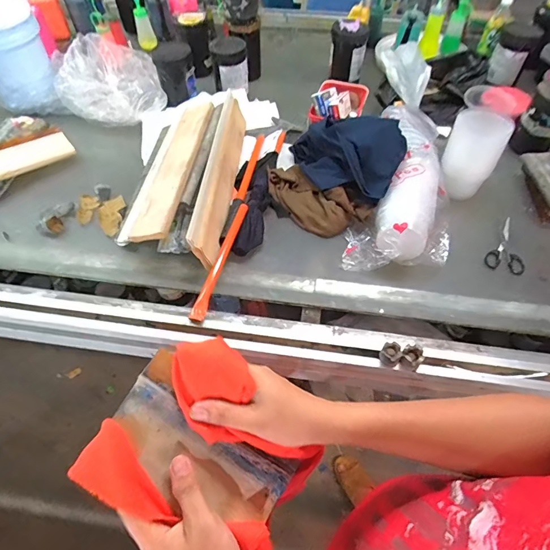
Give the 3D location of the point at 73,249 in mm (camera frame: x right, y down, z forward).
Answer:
(-447, -57, 853)

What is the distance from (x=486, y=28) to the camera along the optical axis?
3.724ft

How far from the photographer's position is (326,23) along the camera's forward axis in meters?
1.289

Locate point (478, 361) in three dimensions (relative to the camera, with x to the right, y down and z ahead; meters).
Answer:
(0.358, 0.152, 0.675)

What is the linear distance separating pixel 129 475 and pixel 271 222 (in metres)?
0.628

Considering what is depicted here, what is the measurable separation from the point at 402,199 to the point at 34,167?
2.946 feet

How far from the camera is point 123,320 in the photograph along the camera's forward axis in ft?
2.428

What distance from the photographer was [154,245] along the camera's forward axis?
855 millimetres

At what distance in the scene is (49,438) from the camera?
4.434 ft

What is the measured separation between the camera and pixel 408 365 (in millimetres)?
662

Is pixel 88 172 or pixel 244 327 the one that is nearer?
pixel 244 327

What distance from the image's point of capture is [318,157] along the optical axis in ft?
3.037

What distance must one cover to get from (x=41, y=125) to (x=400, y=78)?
97.0 cm

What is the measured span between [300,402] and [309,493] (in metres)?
1.052

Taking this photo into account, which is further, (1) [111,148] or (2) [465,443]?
(1) [111,148]

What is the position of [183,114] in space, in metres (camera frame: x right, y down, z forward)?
(-0.241, -0.421, 1.003)

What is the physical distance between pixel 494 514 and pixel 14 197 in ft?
3.591

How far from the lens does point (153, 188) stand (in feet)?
2.802

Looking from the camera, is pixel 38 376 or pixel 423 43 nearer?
pixel 423 43

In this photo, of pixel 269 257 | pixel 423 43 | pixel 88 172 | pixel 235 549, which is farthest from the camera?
pixel 423 43

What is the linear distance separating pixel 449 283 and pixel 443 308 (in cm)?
5.5

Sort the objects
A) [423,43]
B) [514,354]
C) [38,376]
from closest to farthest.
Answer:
[514,354], [423,43], [38,376]

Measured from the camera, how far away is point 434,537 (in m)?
0.314
